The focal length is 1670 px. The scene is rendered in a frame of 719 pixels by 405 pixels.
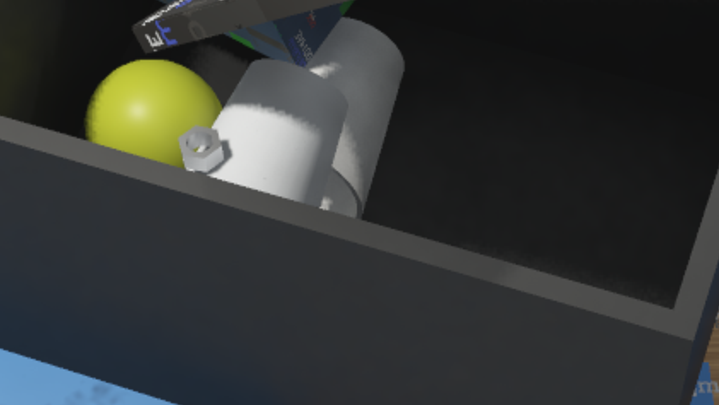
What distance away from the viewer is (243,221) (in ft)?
2.332

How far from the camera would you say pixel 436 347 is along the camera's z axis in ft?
2.427

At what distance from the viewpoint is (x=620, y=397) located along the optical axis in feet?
2.345

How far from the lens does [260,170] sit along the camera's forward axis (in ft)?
2.668

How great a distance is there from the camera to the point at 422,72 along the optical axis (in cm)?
101.5

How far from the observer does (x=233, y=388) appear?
85.7 centimetres

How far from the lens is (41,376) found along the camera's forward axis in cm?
91.6

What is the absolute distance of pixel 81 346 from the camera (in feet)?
2.898
